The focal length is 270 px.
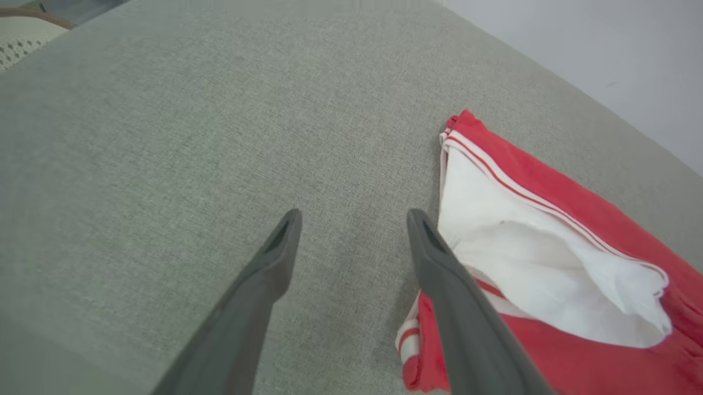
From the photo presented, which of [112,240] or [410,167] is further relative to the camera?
[410,167]

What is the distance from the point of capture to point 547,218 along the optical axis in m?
0.162

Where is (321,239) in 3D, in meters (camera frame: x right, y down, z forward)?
(-0.015, 0.027, 0.148)

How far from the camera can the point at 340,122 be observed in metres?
0.182

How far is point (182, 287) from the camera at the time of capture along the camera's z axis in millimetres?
123

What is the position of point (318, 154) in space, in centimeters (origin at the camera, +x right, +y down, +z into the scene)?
(-1.9, -2.2, 16.8)

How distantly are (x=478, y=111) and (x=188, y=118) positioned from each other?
0.712 feet

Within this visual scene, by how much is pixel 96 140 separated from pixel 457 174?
208mm

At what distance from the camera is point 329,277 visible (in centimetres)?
14.2

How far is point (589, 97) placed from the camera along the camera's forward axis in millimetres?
326

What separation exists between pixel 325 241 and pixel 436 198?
7.8 cm

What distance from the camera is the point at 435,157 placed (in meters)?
0.188

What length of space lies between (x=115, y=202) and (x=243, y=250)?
67 millimetres

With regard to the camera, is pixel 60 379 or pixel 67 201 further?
pixel 67 201

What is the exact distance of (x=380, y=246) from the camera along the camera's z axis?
15.4cm

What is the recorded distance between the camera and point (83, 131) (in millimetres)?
141

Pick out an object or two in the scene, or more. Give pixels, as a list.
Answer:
- garment [549, 264]

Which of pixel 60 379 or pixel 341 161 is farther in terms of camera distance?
pixel 341 161
